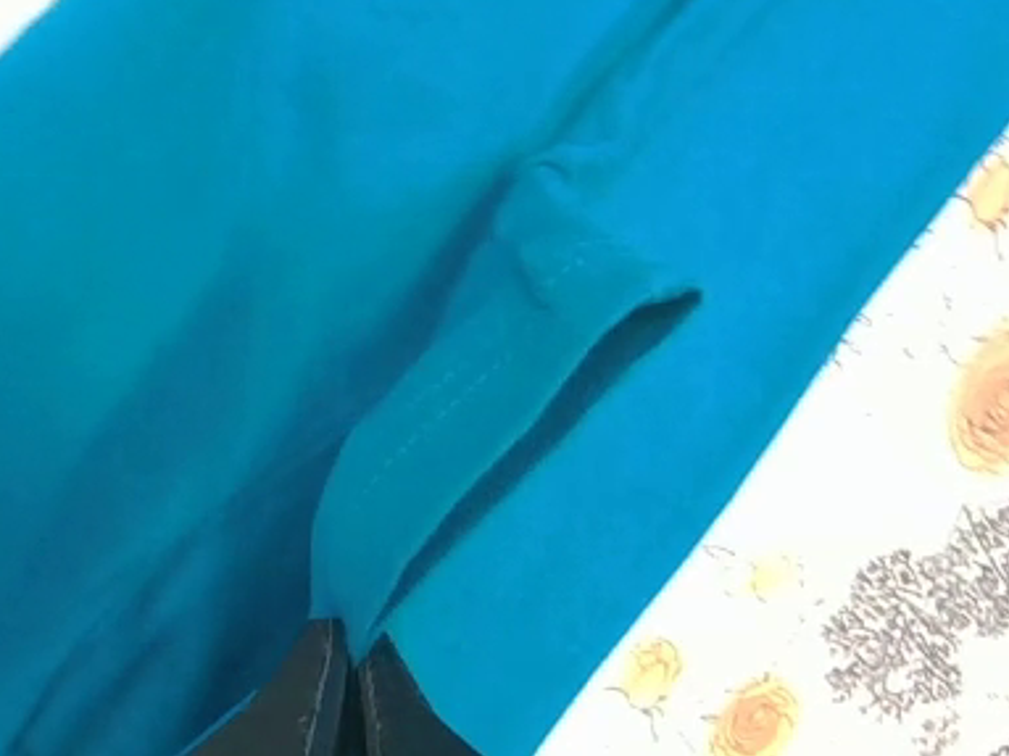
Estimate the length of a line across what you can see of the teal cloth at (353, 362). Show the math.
Physical size: about 17.0 cm
Edge pixels: (4, 55), (633, 609)
Apparent size = sqrt((633 - 4)^2 + (609 - 55)^2) = 838 px
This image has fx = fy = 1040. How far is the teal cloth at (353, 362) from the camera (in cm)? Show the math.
Distance from the camera = focal length * physical size / apparent size = 1040 * 17.0 / 838 = 21.1 cm
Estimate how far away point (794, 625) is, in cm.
26.4
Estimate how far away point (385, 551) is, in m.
0.16
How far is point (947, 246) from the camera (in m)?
0.24
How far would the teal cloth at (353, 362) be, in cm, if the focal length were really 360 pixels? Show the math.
Distance from the camera = focal length * physical size / apparent size = 360 * 17.0 / 838 = 7.3 cm
